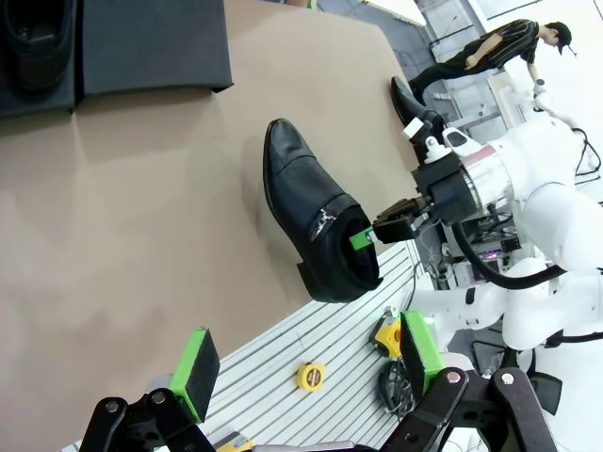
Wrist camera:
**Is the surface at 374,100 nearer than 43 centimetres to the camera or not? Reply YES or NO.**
NO

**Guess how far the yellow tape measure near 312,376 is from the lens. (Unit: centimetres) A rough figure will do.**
68

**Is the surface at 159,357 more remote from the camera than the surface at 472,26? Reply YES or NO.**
NO

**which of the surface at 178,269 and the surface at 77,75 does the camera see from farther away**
surface at 178,269

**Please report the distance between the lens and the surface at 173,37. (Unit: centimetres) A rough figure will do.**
38

